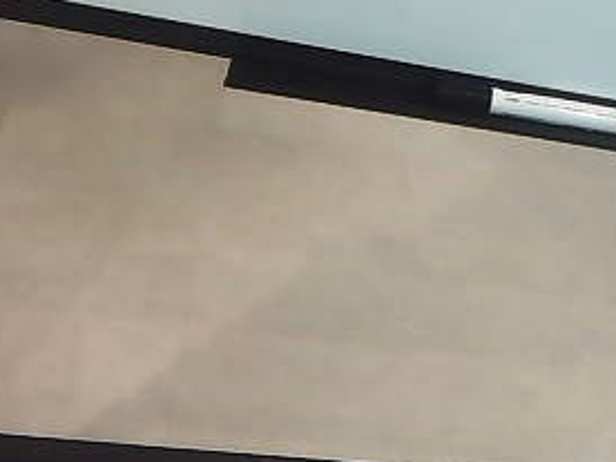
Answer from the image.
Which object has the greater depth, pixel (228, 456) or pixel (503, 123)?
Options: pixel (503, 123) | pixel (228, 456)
pixel (228, 456)
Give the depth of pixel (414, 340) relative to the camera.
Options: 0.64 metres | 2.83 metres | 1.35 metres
1.35 metres
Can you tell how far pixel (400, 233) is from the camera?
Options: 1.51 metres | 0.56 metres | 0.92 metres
1.51 metres
